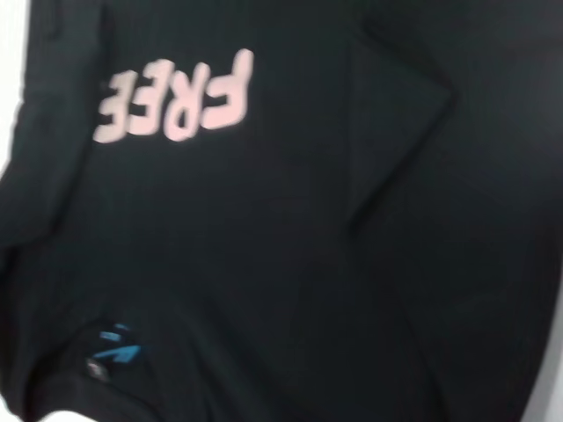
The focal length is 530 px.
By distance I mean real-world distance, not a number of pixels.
How far is the spot at <245, 92> away from the spot at <361, 145>? -> That's roughly 93 mm.
Camera-wise, the spot at <36, 334> or the spot at <361, 145>, which is closer? -> The spot at <361, 145> is closer to the camera.
Range to the spot at <444, 301>? -> Roughly 211 mm from the viewpoint.
What's the distance to the spot at <493, 297> from the camera position? -> That's 200 mm.
camera to the spot at <245, 92> distance pls -> Maybe 310 mm.
Checking: how far is the spot at <106, 45> from my camera right now? -> That's 424 mm.
Measure the straight-line distance from the spot at <106, 45> to the spot at <278, 140>. -> They're about 216 mm apart.
